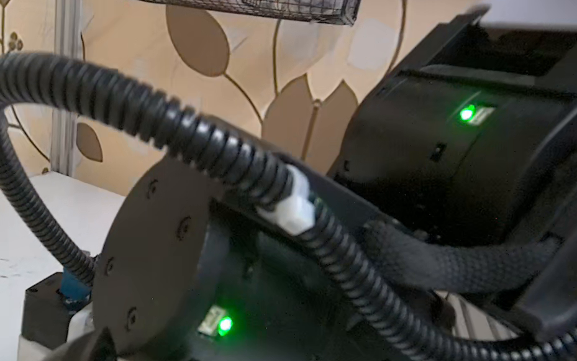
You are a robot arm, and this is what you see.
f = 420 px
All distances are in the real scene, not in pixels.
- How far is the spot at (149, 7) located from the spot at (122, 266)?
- 698 millimetres
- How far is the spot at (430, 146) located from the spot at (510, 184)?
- 28 millimetres
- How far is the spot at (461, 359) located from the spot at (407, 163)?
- 63 millimetres
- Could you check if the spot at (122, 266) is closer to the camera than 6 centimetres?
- no
